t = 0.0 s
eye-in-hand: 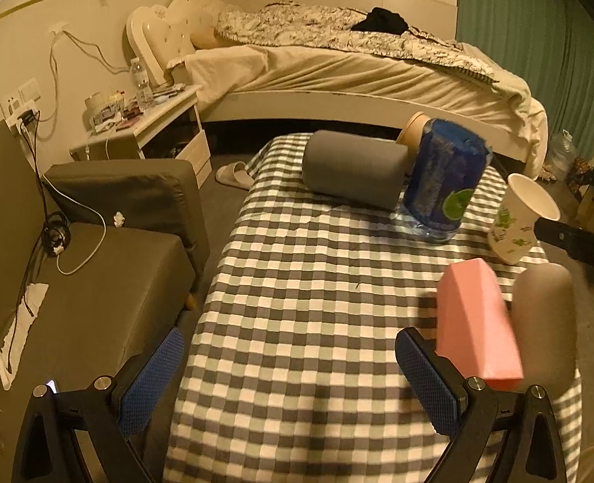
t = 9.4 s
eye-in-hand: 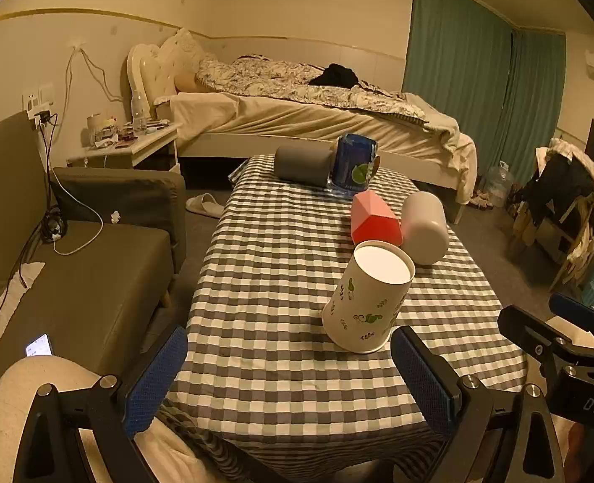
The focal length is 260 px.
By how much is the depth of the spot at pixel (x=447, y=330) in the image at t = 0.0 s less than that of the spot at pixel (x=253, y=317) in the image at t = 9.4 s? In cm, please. 8.6cm.
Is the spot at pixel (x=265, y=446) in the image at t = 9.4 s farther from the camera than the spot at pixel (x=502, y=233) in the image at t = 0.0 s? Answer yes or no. No.
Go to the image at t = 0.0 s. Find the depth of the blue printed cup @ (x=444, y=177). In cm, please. 18.6cm.
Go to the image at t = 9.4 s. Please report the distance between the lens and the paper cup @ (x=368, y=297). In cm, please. 18.3cm.
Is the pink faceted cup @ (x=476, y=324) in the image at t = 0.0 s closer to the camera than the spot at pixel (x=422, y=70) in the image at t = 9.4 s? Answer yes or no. Yes.
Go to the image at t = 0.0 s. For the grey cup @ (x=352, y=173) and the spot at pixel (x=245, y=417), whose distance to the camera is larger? The grey cup @ (x=352, y=173).
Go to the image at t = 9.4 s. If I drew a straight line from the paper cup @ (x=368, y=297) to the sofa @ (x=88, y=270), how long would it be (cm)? 64.7cm.
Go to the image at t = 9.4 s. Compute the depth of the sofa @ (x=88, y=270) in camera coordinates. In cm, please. 48.7cm.
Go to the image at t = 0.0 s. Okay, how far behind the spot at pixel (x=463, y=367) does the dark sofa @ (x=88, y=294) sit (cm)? 30.8cm.
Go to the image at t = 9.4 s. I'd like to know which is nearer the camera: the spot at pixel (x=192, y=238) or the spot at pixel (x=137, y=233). The spot at pixel (x=137, y=233).
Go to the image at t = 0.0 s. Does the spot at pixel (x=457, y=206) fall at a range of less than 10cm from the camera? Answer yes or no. No.
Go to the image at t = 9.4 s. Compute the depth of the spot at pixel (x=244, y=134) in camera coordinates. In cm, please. 124.8cm.
